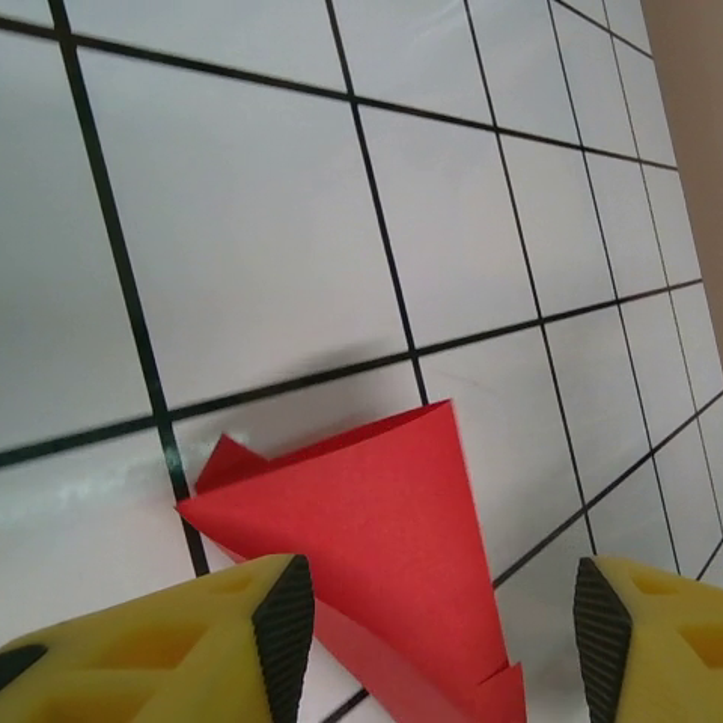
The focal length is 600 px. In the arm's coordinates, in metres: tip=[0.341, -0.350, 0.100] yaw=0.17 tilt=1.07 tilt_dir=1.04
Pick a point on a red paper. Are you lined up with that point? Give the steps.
Red paper: at (372, 500)
Where the gripper would land if lowered straight down: (172, 563)
Error right in the picture ≈ 0.043 m
Error up in the picture ≈ 0.017 m
Picture right, in the arm's axes = (cos(yaw), sin(yaw)) = (cos(0.17), sin(0.17)) = (0.986, 0.169)
Picture up, in the arm's axes = (-sin(yaw), cos(yaw)) = (-0.169, 0.986)
Move = error right · picture right + error up · picture up = 0.043 · (0.986, 0.169) + 0.017 · (-0.169, 0.986) = (0.040, 0.024) m
Goal = tip + move = (0.341, -0.350) + (0.040, 0.024) = (0.381, -0.326) m
Length of the move = √(0.040² + 0.024²) = 0.047 m
Lined up (within 0.02 m)? 0.047 ≥ 0.02, so no
